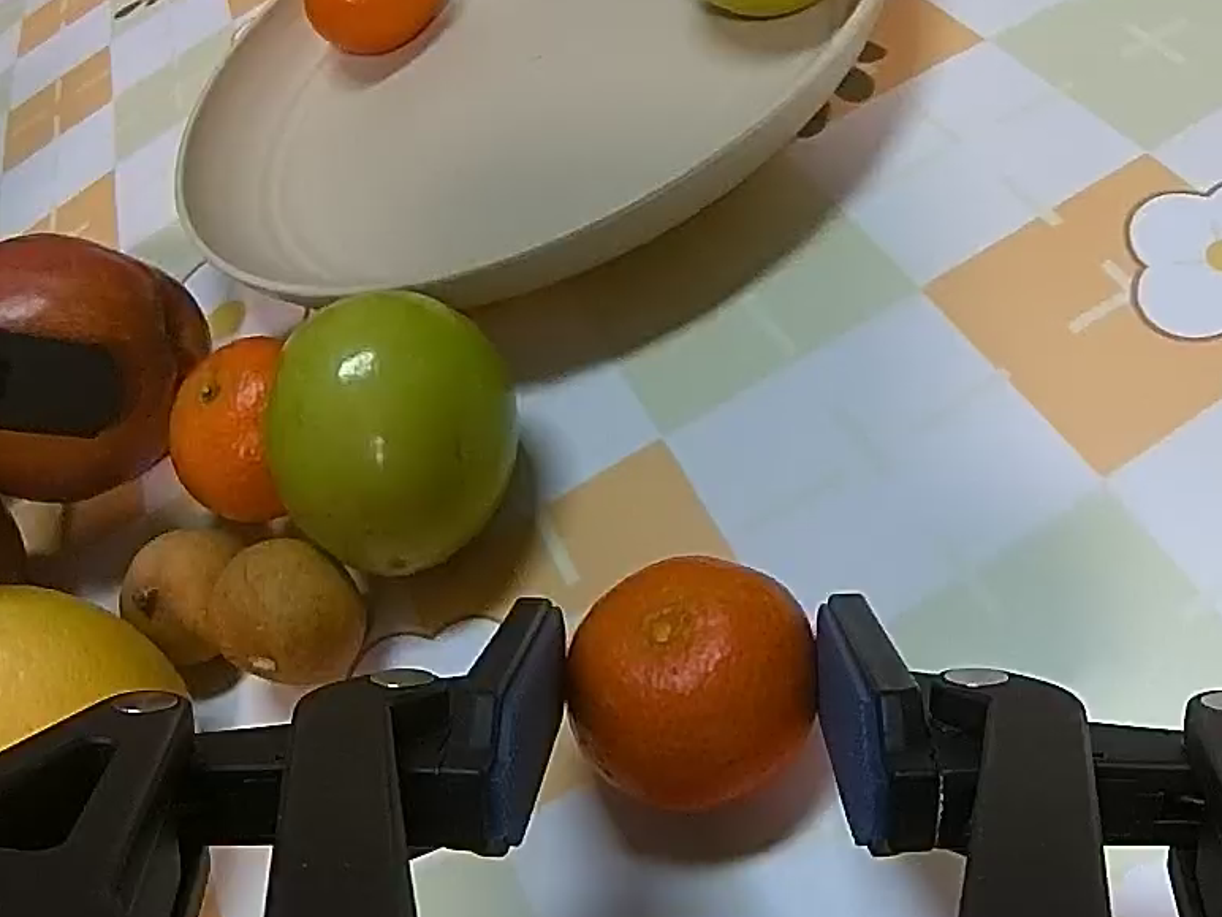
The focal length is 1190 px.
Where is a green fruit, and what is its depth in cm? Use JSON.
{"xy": [388, 404], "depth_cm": 19.1}
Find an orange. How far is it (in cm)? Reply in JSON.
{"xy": [695, 662], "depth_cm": 13.5}
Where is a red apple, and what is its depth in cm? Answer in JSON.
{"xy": [72, 290], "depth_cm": 22.3}
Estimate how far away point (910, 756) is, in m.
0.099
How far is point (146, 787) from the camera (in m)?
0.075
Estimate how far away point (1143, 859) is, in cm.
13.2
